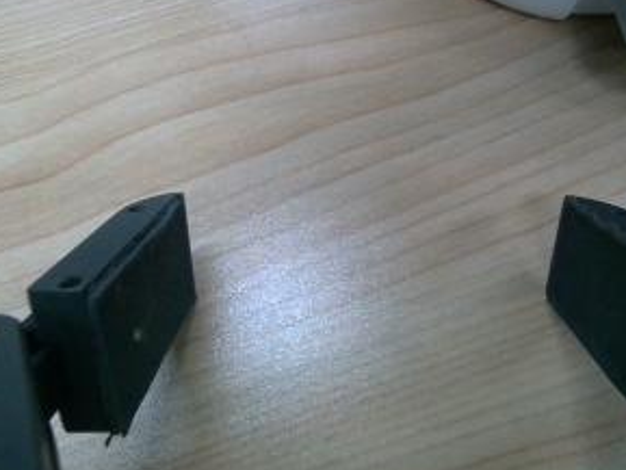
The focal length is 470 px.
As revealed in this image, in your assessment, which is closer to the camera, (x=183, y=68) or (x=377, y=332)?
(x=377, y=332)

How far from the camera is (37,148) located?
0.408 feet

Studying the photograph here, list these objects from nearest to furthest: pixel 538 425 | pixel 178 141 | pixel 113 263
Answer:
1. pixel 113 263
2. pixel 538 425
3. pixel 178 141

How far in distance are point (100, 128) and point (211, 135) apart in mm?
29

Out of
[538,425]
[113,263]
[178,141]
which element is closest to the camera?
[113,263]

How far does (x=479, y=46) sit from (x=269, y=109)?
6.4 cm

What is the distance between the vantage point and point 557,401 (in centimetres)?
9.6

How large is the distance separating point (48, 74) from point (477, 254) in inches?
4.92

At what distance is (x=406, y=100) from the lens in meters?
0.13

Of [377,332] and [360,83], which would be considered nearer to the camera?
[377,332]

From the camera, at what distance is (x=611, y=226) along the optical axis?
78mm

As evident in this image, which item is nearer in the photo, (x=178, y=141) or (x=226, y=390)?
(x=226, y=390)

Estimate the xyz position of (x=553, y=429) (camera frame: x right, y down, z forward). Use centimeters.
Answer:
(4.9, 4.0, 9.3)

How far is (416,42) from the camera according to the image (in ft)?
0.45

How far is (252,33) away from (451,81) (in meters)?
0.06

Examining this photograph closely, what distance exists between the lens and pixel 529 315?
0.339 feet

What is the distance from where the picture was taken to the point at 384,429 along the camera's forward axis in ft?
0.32

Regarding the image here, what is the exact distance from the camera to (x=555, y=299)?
10.2 centimetres

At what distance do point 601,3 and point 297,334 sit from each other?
0.403ft

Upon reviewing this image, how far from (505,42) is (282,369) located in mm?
111

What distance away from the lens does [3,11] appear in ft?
0.47

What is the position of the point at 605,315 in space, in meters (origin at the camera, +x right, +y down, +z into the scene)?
(0.051, 0.014, 0.079)

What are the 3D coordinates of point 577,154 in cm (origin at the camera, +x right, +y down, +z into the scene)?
(6.9, -2.1, 11.8)
